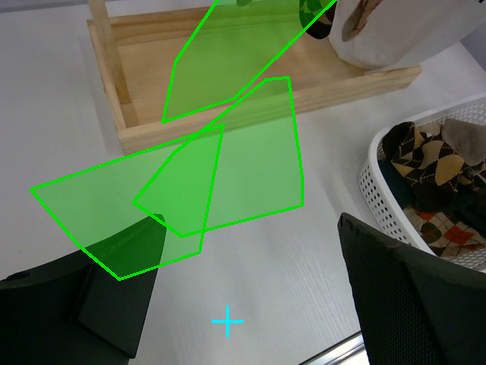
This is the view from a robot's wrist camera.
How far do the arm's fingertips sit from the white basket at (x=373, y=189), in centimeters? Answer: 34.1 centimetres
